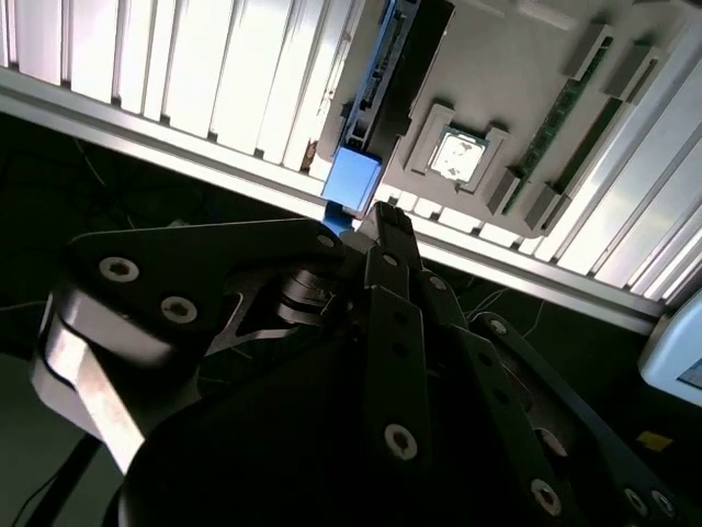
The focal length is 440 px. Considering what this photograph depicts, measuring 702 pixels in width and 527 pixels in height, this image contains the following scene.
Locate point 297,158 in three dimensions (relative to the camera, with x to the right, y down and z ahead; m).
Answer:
(-0.043, -0.085, 0.361)

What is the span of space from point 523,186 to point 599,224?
0.10 meters

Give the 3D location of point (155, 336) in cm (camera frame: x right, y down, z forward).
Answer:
(-3.2, 1.2, 7.0)

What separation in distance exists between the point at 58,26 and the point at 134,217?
109.7 cm

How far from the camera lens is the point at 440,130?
0.33m

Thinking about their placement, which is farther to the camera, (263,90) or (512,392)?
(263,90)

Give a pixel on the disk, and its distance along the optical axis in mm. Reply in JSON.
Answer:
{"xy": [408, 60], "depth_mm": 178}

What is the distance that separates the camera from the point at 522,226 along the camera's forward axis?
1.217 ft

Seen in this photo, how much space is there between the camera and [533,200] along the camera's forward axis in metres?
0.36

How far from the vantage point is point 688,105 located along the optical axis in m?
0.33

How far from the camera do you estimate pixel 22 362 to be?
1.56 meters

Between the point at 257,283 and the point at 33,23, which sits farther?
the point at 33,23

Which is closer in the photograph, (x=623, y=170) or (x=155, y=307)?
(x=155, y=307)

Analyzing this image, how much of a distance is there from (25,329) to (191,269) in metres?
1.86

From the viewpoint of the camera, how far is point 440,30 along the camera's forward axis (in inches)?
6.78

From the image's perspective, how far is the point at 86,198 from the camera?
4.254 feet

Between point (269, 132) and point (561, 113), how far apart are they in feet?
0.72

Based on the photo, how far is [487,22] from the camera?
11.66 inches
